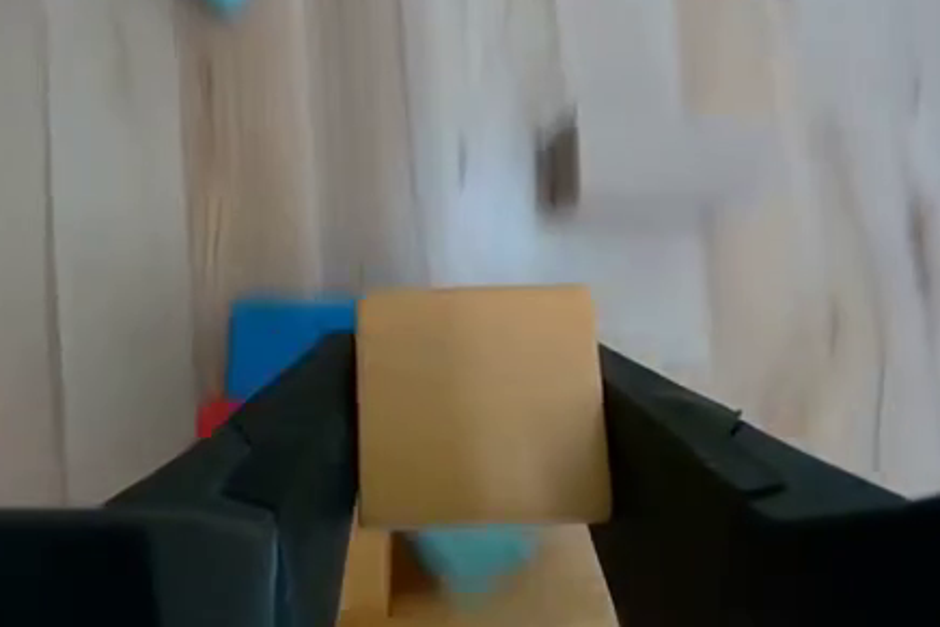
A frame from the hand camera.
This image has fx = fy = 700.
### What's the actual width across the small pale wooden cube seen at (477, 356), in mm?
Somewhere near 30 mm.

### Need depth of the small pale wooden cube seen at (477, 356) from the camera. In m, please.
Looks like 0.086 m.

